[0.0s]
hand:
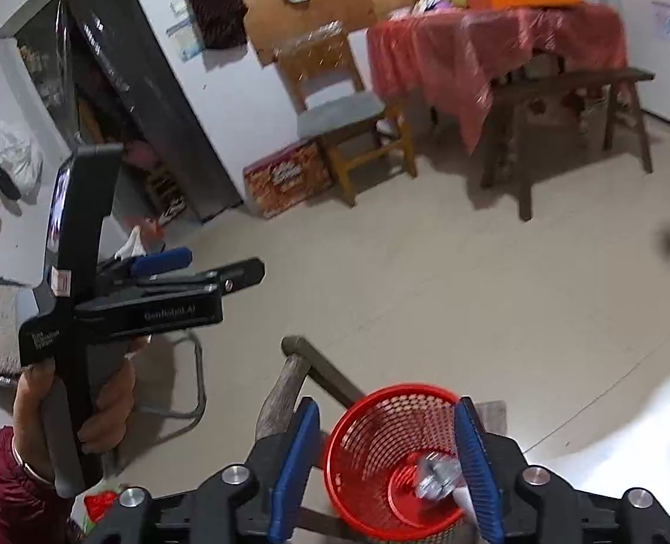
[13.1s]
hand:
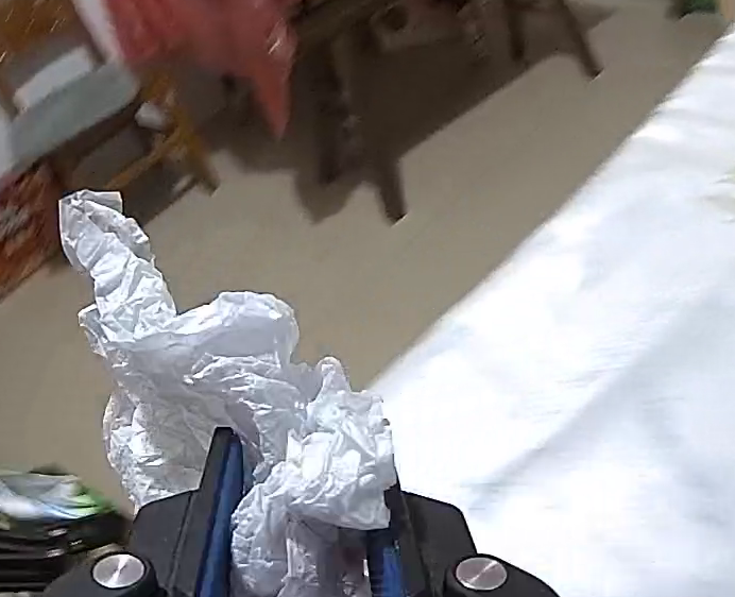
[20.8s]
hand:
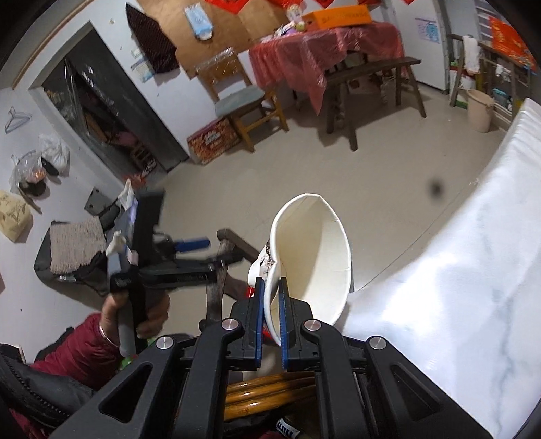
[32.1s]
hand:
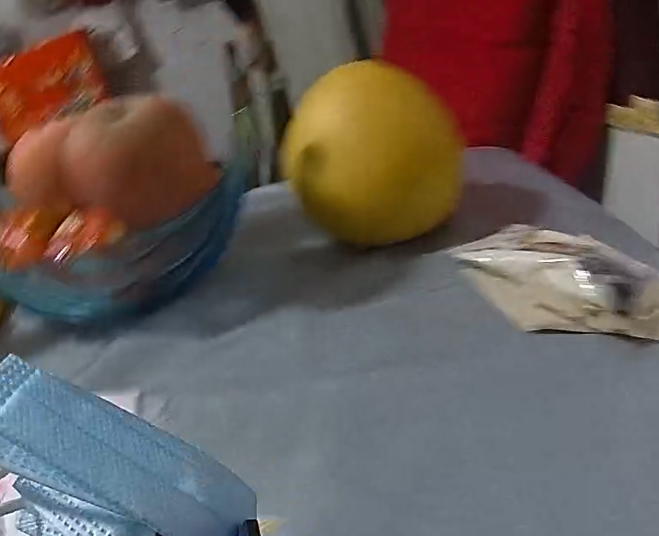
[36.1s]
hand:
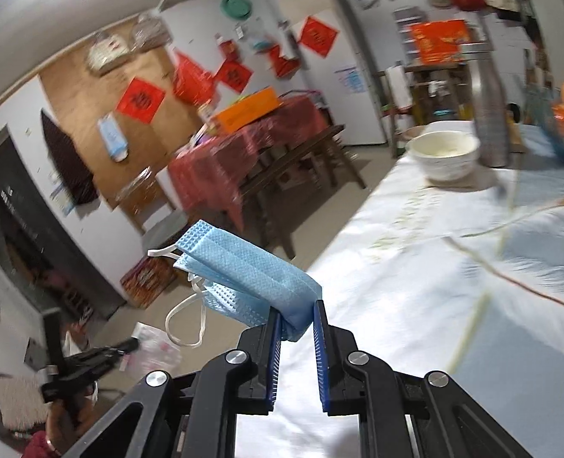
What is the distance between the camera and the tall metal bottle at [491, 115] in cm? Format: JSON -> {"estimate_cm": 27.3}
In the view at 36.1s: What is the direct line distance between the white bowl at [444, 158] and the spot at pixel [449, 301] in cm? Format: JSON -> {"estimate_cm": 20.8}
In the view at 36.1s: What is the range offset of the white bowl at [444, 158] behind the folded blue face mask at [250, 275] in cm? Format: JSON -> {"estimate_cm": 17.7}
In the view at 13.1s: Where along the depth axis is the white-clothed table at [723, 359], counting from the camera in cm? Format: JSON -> {"estimate_cm": 21.1}
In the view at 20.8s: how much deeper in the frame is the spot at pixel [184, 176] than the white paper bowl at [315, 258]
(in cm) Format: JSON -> {"estimate_cm": 170.7}
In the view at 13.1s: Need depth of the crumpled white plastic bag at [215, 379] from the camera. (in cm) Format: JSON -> {"estimate_cm": 11.5}
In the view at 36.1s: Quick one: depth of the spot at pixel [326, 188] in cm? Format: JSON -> {"estimate_cm": 205.0}
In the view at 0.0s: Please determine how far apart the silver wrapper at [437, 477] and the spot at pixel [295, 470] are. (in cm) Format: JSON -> {"estimate_cm": 42.9}
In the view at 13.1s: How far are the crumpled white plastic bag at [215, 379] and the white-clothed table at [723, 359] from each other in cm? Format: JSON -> {"estimate_cm": 18.4}
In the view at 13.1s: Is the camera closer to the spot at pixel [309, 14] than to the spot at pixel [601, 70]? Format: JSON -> {"estimate": true}
